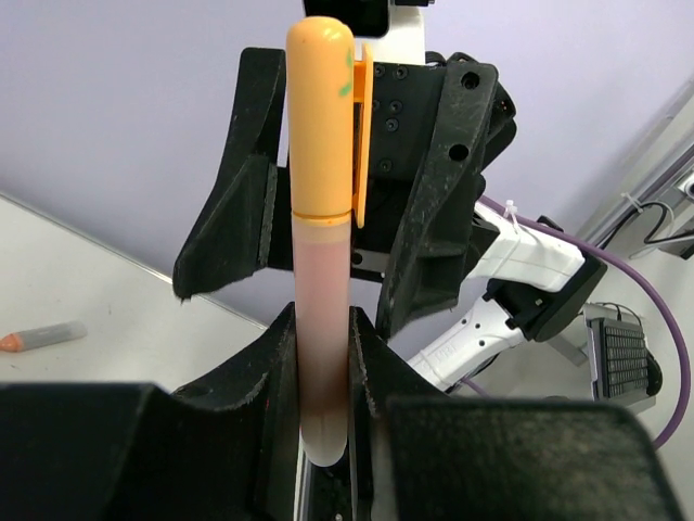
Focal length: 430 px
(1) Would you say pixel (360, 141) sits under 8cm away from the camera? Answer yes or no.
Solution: No.
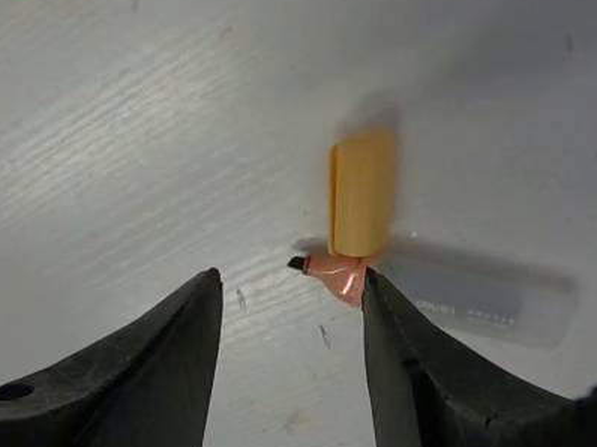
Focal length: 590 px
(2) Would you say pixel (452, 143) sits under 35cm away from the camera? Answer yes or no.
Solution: Yes.
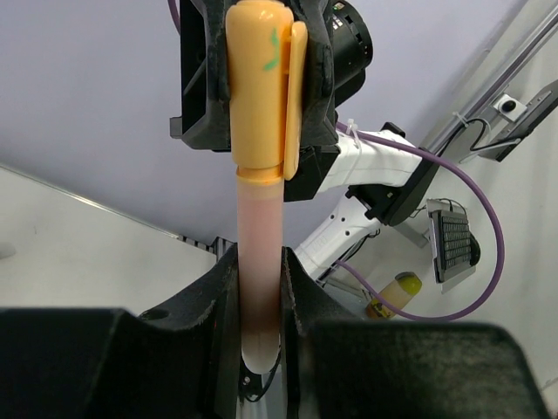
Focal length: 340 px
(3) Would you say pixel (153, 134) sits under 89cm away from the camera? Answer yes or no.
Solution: Yes.
